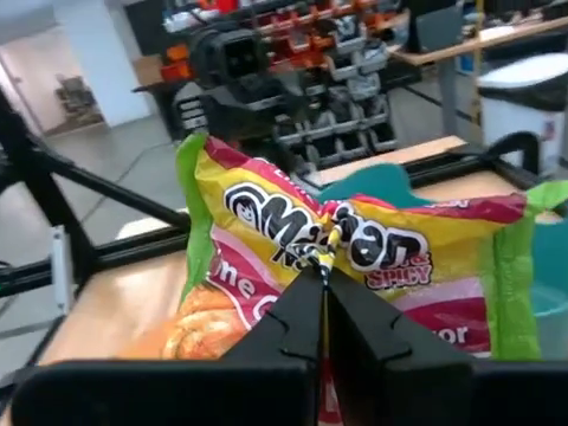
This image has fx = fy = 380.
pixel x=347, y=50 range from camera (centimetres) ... 205
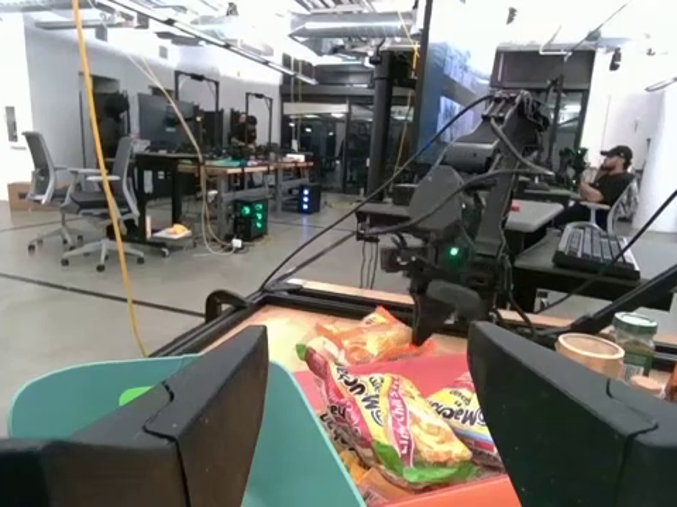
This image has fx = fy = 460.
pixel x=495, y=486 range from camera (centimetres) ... 31
